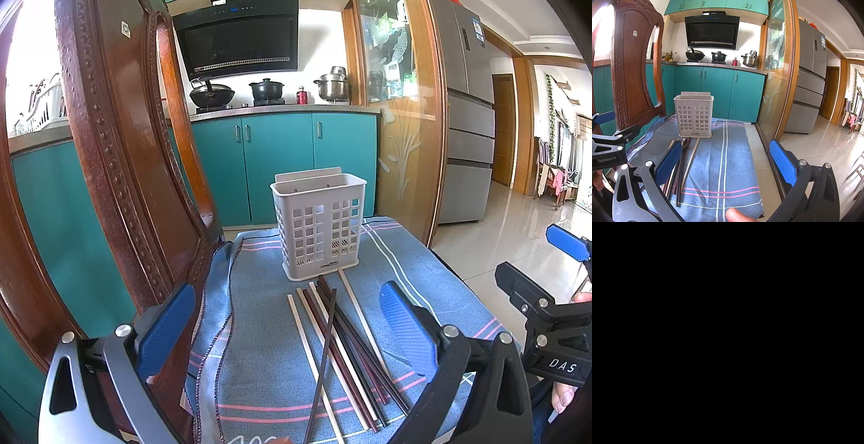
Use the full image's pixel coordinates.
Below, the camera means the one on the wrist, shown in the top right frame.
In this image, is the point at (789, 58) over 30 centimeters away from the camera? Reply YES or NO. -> YES
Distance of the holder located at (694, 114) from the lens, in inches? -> Approximately 14.2 inches.
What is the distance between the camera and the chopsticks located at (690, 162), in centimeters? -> It's about 26.8 centimeters away.
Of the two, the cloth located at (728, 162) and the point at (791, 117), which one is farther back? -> The point at (791, 117).
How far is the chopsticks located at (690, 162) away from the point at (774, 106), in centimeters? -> It comes to 96.5 centimeters.
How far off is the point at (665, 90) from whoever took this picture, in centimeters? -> Somewhere near 114.6 centimeters.
